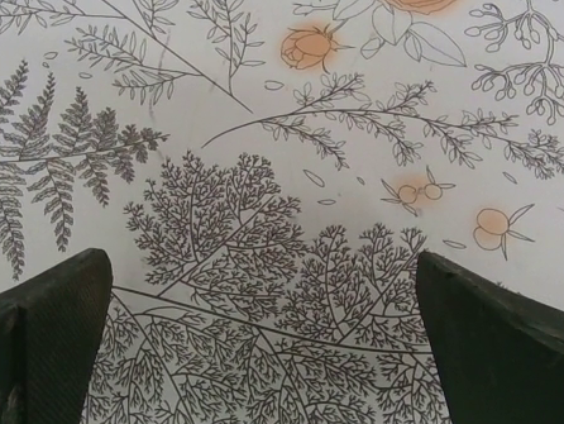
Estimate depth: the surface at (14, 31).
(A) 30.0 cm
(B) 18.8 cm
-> (B) 18.8 cm
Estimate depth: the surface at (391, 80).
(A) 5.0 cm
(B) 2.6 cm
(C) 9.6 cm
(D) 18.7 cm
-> (D) 18.7 cm
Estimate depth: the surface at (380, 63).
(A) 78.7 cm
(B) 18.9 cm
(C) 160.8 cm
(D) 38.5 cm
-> (B) 18.9 cm
